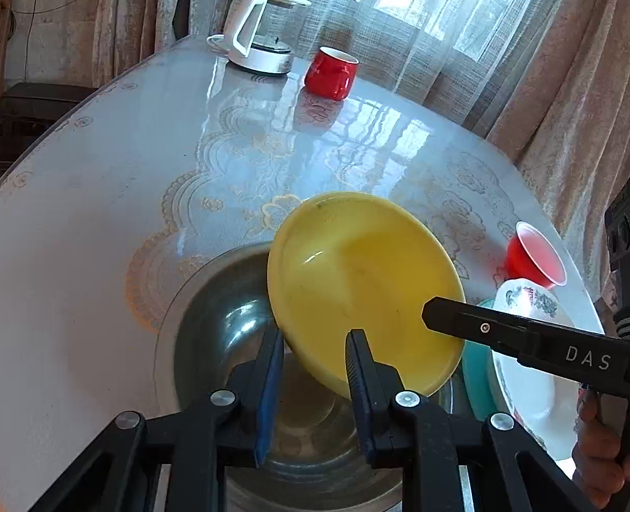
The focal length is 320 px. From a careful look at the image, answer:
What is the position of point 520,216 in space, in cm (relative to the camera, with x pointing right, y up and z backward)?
(42.5, 8.1, -55.2)

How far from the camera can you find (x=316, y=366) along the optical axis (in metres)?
0.127

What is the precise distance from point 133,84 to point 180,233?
12.96 inches

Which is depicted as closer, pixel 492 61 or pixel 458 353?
pixel 458 353

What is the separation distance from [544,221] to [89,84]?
168.5 cm

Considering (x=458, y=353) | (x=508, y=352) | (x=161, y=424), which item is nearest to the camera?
(x=161, y=424)

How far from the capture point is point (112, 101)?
336 mm

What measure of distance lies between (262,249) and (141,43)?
3.537 feet

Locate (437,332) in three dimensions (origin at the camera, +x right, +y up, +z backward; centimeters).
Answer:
(7.1, -4.5, -17.2)

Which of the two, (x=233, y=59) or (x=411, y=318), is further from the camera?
(x=233, y=59)

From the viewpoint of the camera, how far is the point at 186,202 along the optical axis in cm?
27.2

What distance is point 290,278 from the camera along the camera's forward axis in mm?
164

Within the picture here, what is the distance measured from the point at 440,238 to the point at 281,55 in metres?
0.436

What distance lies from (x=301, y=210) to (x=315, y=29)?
97.1 centimetres

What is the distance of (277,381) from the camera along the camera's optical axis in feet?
0.317

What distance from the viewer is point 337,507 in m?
0.118

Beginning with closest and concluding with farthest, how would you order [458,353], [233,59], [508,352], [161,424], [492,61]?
[161,424] < [508,352] < [458,353] < [233,59] < [492,61]

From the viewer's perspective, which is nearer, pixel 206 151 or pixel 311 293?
pixel 311 293

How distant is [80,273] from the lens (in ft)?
0.628

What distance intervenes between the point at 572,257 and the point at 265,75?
1.332m

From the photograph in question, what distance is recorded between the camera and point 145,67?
0.430 meters

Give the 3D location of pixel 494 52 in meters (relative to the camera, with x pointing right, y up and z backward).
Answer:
(0.641, 0.723, -0.823)

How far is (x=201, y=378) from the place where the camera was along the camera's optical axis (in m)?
0.165
